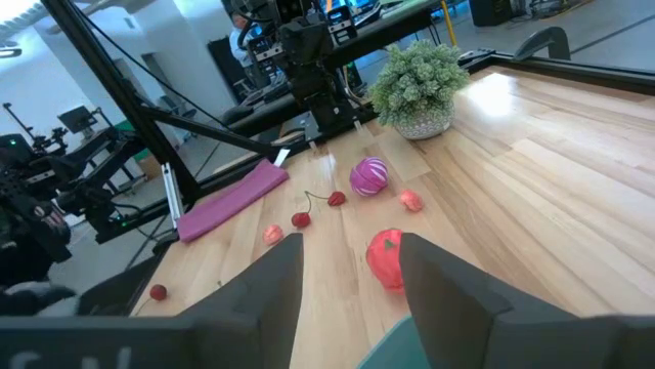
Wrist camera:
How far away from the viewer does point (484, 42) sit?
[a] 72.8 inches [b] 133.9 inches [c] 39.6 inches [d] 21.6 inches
b
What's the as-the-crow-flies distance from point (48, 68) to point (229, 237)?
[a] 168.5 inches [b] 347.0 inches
a
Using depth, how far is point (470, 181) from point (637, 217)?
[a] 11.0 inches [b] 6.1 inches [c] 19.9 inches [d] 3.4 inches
b
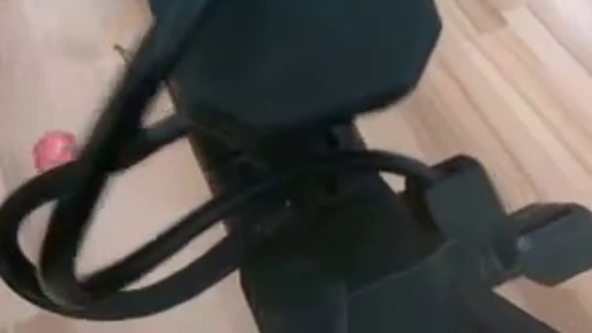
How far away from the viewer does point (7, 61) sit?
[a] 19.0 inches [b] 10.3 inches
a
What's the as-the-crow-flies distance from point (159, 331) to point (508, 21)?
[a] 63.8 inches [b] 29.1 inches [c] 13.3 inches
c
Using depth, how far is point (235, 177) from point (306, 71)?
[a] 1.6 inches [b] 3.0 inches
b
